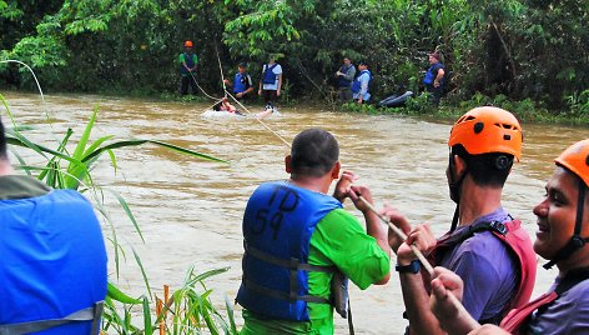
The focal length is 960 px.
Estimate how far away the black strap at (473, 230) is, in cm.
301.6
